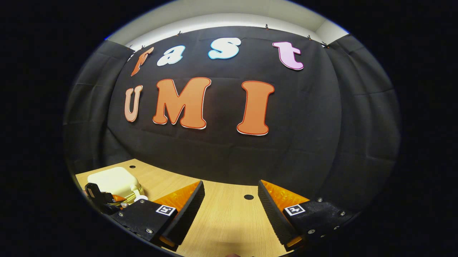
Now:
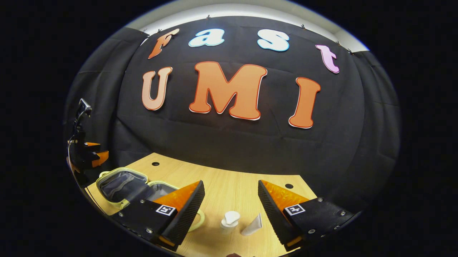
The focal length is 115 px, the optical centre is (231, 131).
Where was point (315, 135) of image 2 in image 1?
[274, 142]
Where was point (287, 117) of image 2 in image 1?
[235, 124]
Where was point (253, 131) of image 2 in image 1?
[203, 140]
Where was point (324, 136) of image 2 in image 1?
[287, 142]
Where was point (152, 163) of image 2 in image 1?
[130, 166]
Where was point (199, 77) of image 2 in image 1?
[159, 93]
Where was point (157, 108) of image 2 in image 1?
[133, 120]
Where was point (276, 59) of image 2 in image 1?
[223, 67]
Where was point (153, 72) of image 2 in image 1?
[131, 89]
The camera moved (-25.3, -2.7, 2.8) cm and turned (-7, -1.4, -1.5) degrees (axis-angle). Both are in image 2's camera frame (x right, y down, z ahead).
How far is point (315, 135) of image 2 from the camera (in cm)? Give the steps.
Same point in image 1: (274, 142)
Lens distortion: too large to triangulate
Depth by eye ≈ 54.1 cm
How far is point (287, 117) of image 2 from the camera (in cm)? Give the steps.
Same point in image 1: (235, 124)
Lens distortion: too large to triangulate
Depth by eye ≈ 53.6 cm
